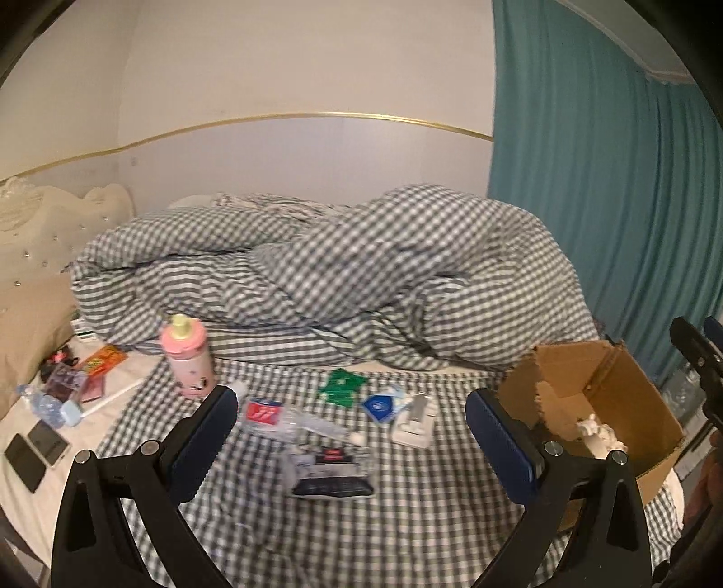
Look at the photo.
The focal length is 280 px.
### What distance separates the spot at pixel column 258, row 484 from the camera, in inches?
12.4

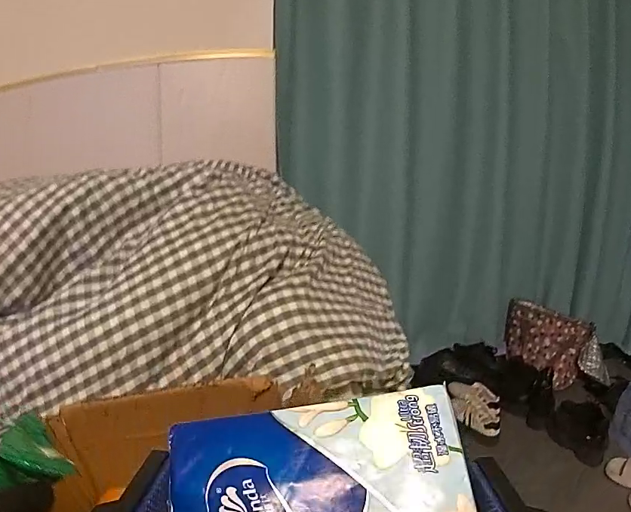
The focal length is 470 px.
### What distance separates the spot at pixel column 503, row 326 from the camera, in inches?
71.4

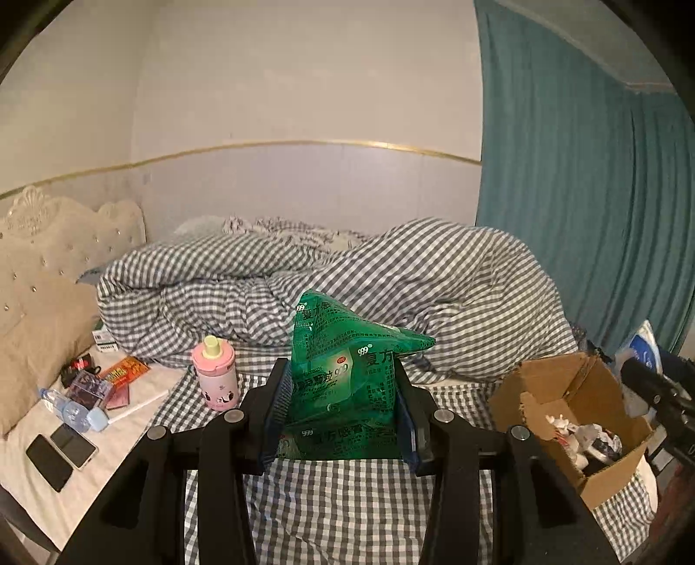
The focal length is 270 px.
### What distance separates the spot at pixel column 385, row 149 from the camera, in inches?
45.1

